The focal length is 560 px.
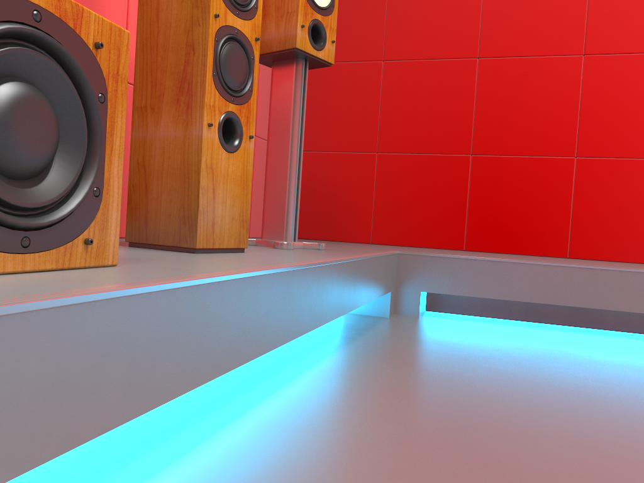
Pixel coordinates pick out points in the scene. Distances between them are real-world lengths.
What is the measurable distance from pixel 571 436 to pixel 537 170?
2.07 meters

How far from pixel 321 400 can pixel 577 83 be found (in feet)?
7.74

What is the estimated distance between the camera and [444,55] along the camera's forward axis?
116 inches

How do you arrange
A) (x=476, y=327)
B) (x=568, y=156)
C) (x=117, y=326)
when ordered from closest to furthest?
1. (x=117, y=326)
2. (x=476, y=327)
3. (x=568, y=156)

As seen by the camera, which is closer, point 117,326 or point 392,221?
point 117,326

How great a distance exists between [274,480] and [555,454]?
0.45 m

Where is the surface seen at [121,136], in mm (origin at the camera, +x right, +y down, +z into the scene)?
(-305, -160, 848)

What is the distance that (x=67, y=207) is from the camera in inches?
29.4

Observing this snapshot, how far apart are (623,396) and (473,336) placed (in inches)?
25.3

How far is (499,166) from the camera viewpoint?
2.86 meters

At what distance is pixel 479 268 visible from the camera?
212 cm

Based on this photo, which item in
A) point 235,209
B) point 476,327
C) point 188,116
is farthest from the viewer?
point 476,327

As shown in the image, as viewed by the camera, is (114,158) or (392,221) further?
(392,221)

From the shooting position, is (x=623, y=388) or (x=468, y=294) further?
(x=468, y=294)

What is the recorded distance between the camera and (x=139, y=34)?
4.49ft

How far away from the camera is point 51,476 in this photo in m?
0.69

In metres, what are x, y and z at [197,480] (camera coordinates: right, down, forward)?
(-0.16, 0.30, 0.71)

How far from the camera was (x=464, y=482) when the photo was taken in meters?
0.75

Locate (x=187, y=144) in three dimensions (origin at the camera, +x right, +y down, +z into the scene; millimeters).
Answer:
(-312, -224, 1295)

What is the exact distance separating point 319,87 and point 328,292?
207 centimetres

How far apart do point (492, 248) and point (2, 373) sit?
8.75ft

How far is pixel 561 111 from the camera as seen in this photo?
9.07 feet

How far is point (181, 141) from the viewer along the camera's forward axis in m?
1.30
